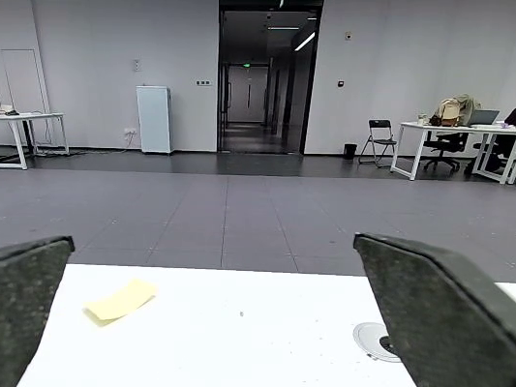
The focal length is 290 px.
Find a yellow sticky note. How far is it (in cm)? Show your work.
Position in the image: (116, 306)
Edge pixels: (95, 315), (151, 285)
Span in pixels = sqrt((151 - 95)^2 + (315 - 285)^2) = 64 px
Physical span: about 8.4 cm
Depth = focal length * physical span / span in pixels = 290 * 8.4 / 64 = 38.1 cm
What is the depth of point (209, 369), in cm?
30.6
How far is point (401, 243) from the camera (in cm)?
8.2
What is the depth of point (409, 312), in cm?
7.7
